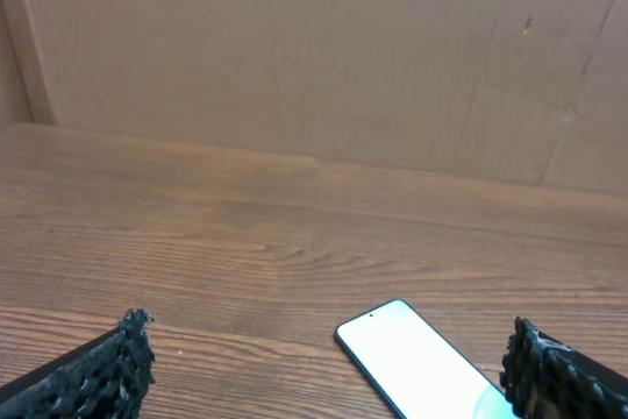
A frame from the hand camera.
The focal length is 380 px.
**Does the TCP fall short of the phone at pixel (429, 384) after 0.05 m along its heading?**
yes

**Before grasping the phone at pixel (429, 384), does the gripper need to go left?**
no

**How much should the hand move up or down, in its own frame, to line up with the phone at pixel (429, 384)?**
In the wrist view, the vertical jog that puts the tool tip in line with the phone at pixel (429, 384) is 0.159 m down.

